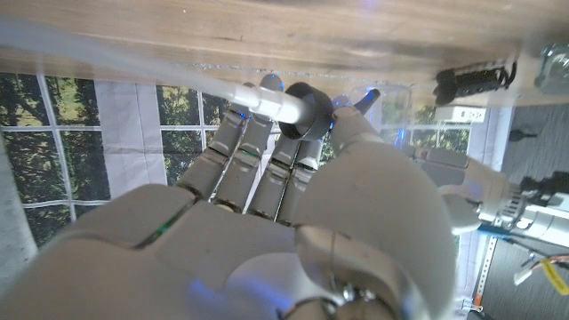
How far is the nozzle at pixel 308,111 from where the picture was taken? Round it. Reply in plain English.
Estimated at 12 cm.
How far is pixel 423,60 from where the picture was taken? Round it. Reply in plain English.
Estimated at 26 cm.
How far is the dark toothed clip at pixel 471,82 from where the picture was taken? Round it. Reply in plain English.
Estimated at 28 cm.
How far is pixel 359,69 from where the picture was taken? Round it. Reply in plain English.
Estimated at 31 cm.
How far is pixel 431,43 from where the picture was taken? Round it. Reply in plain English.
Estimated at 21 cm.
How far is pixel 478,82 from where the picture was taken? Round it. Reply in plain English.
Estimated at 27 cm.
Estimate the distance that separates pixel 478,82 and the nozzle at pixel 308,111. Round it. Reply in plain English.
Somewhere around 30 cm.
